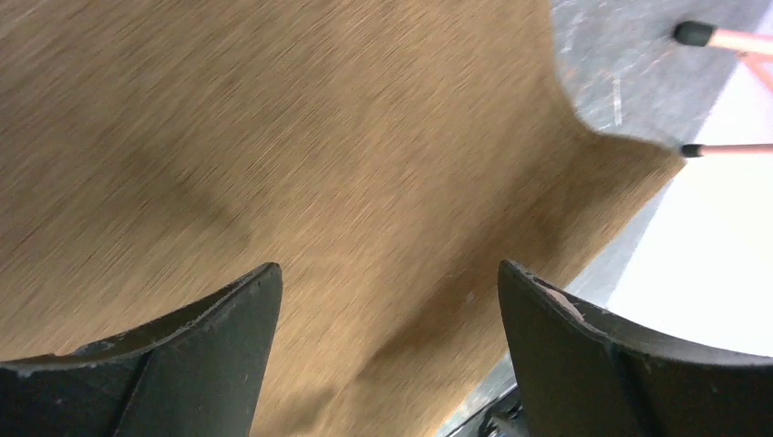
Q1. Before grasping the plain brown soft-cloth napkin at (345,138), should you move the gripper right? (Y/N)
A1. N

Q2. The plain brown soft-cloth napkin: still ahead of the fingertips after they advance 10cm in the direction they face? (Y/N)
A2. N

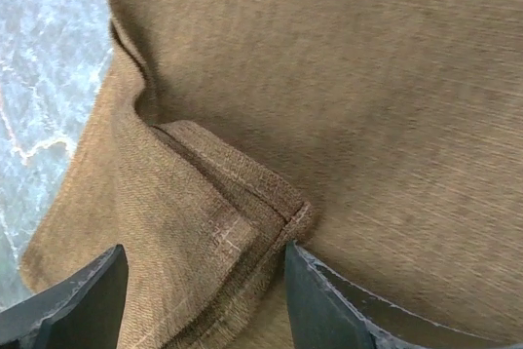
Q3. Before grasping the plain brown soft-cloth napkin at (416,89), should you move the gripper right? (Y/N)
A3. Y

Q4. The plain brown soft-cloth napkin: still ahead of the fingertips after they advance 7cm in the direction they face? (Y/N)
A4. N

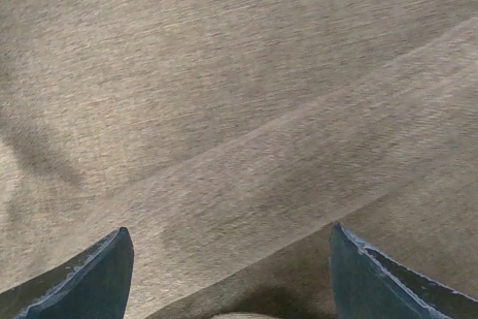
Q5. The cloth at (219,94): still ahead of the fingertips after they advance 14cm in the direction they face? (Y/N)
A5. N

